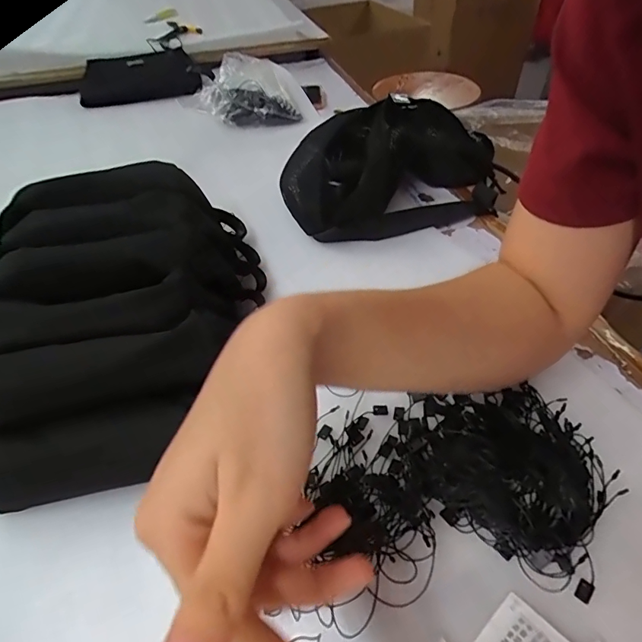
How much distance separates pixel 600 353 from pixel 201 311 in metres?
0.309

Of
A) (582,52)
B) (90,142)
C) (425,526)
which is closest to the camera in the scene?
(582,52)

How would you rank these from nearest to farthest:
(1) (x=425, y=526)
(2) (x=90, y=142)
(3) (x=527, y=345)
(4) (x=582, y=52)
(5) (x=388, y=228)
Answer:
(4) (x=582, y=52)
(1) (x=425, y=526)
(3) (x=527, y=345)
(5) (x=388, y=228)
(2) (x=90, y=142)

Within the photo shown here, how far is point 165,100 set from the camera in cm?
70.1

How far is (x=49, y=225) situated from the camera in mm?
345

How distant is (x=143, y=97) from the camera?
70.1 cm

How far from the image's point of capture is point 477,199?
499mm

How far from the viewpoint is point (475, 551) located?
25.2 cm

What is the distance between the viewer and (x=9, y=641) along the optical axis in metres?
0.234

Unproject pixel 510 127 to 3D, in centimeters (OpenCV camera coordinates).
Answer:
(47.0, -47.9, 110.8)

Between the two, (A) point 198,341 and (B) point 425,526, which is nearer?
(B) point 425,526

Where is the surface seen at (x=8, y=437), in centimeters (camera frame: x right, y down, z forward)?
(-18.5, 6.9, 26.5)

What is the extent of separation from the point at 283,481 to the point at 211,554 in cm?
3.0

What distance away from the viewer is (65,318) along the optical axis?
0.962 ft

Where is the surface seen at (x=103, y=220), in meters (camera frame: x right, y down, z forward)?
(-0.175, -0.080, 0.360)

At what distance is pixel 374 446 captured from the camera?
30.2cm

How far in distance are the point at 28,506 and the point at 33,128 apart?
2.304 ft

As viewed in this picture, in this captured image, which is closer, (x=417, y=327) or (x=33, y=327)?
(x=417, y=327)

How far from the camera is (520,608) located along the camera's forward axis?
0.230 meters

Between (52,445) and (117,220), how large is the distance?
0.600 ft

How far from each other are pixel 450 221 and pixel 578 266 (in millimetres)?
212

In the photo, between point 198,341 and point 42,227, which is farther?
point 42,227

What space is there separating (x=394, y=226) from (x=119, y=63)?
56.0 cm
